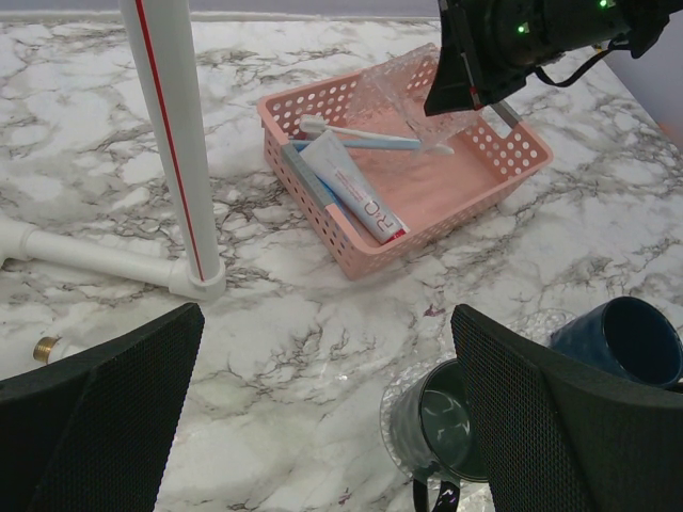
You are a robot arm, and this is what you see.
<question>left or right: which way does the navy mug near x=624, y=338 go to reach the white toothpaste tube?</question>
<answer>Left</answer>
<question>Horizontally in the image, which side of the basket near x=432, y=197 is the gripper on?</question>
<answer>Left</answer>
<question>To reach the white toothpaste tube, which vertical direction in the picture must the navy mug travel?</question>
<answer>Up</answer>
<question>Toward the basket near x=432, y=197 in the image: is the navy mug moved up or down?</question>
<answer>Up</answer>
